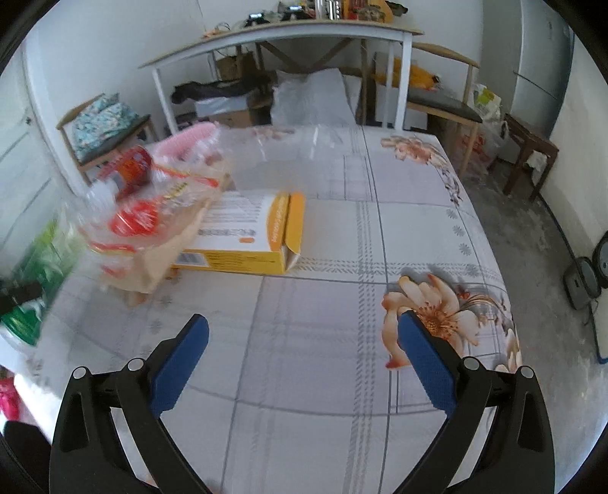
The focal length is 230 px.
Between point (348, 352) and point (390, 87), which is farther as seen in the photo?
point (390, 87)

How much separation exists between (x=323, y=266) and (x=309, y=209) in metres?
0.07

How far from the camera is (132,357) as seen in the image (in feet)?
0.47

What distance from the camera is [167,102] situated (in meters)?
0.88

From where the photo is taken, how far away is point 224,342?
0.512 feet

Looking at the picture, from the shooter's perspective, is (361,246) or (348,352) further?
(361,246)

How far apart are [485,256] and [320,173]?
21.4cm

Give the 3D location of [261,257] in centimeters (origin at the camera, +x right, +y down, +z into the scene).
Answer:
(-3.0, 0.5, 17.2)

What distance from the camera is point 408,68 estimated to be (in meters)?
0.58

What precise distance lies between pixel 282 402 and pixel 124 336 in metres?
0.15

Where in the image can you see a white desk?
(288,30)

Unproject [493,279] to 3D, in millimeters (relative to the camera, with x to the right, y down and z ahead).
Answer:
(184, 28, 168)

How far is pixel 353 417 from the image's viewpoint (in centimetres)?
11.9

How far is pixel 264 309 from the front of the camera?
17.2 centimetres

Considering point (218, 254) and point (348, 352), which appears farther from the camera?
point (218, 254)

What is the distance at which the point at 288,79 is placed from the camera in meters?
1.11

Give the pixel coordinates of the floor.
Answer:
(532, 236)

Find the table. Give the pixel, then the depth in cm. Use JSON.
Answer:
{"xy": [380, 236], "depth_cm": 21.0}

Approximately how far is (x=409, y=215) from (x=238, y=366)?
8.33 inches

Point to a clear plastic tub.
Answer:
(292, 160)

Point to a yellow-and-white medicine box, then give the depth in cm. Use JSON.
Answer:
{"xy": [250, 231], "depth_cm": 17.6}

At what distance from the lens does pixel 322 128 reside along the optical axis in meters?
0.37
